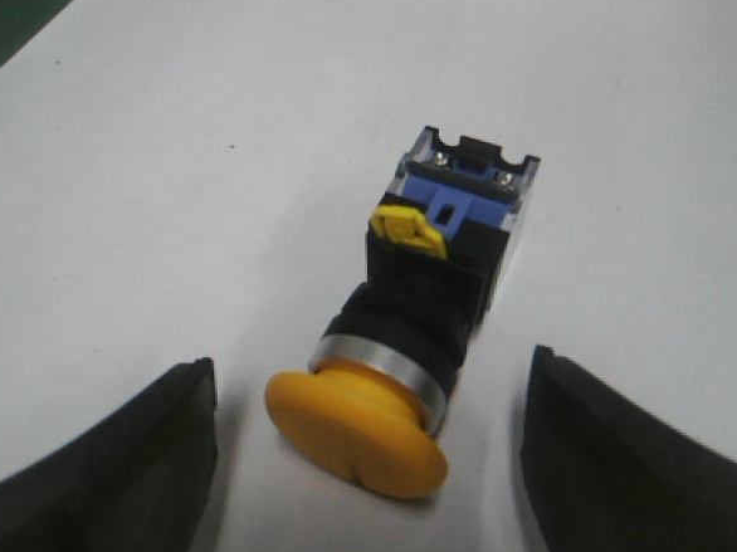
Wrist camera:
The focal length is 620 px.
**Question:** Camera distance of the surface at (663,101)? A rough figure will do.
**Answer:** 202 mm

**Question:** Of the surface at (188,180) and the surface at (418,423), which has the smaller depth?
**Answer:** the surface at (418,423)

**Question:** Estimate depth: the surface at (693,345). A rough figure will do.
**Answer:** 155 mm

